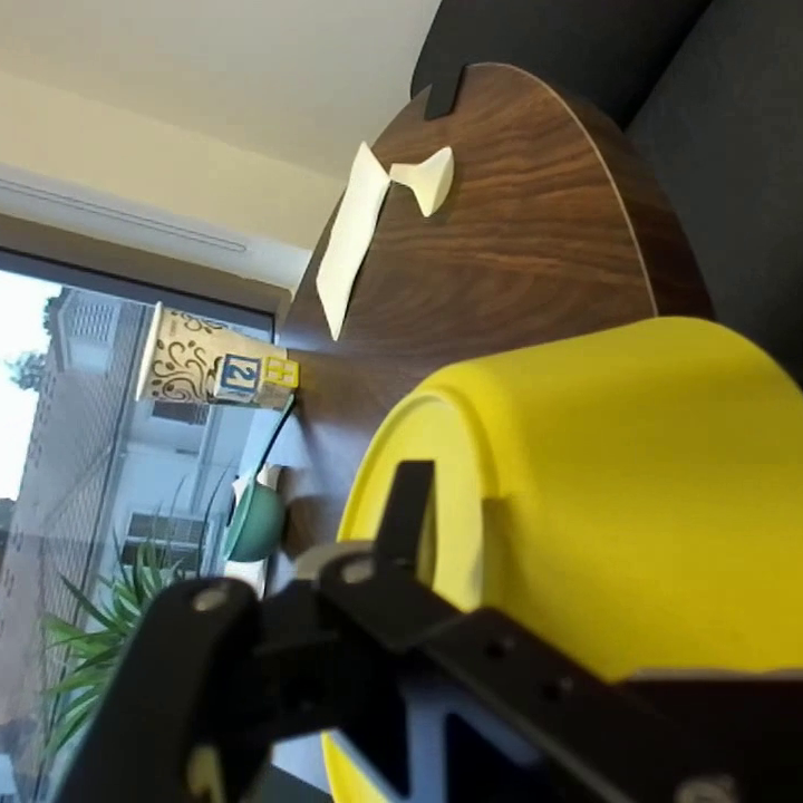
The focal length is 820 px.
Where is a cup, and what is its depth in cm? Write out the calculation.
Position in the image: (194, 344)
Endpoints: (197, 403), (222, 325)
Size in the image = sqrt((222 - 197)^2 + (403 - 325)^2) = 82 px
True size ≈ 7.2 cm
Distance = focal length * true size / size in the image = 820 * 7.2 / 82 = 72.0 cm
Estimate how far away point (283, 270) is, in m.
1.828
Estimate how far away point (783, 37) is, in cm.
122.3
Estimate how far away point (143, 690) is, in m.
0.091
